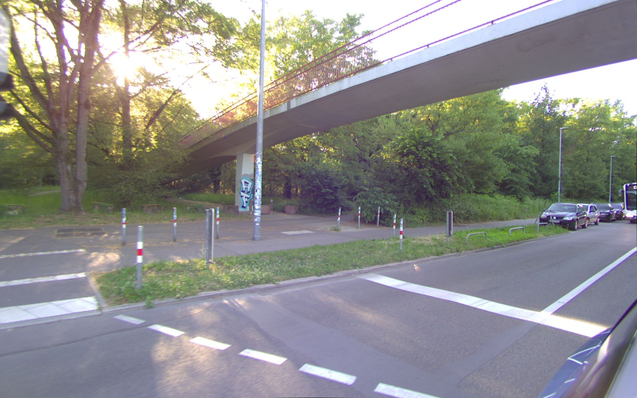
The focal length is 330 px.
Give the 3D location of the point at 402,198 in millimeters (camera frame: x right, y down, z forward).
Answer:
(5087, 190, 18943)

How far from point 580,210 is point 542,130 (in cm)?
2601

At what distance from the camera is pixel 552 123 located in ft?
128

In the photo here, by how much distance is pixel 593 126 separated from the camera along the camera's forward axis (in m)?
41.9

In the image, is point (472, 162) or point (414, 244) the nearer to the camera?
point (414, 244)

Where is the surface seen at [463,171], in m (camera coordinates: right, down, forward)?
(8.39, -1.25, 18.44)

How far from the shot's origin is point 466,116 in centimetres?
1934

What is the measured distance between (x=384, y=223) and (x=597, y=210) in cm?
1631

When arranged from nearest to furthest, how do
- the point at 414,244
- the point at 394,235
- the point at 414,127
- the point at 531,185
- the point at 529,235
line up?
1. the point at 414,244
2. the point at 394,235
3. the point at 529,235
4. the point at 414,127
5. the point at 531,185

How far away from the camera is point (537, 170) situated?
33.0m

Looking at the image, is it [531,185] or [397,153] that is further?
[531,185]

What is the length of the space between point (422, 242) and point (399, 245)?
1.26 meters

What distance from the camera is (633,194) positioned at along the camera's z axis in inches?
1016

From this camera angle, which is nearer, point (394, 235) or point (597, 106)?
point (394, 235)

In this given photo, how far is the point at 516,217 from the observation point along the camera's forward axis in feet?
80.6

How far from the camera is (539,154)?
3380 centimetres

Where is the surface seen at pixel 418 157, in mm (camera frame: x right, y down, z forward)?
(5610, -1962, 17681)

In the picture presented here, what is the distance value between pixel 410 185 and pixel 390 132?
6490 mm

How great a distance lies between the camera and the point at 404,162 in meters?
16.7

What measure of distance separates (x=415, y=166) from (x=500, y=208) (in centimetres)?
1036

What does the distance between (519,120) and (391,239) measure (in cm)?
5067

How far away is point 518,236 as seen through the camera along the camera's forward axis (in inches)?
488

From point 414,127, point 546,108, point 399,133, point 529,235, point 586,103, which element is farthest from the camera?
point 586,103
